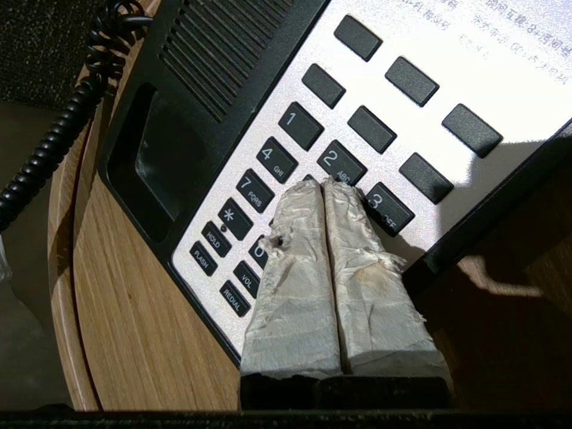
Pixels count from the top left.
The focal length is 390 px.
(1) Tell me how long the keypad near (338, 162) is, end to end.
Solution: About 0.6 in.
